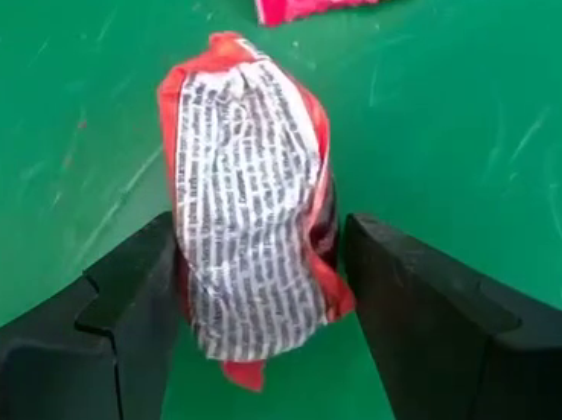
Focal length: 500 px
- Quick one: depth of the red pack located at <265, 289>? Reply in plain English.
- Looks like 9.2 cm.
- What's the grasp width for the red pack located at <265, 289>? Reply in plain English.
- Maybe 3.1 cm.
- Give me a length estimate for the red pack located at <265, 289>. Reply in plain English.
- Best guess, 6.6 cm.
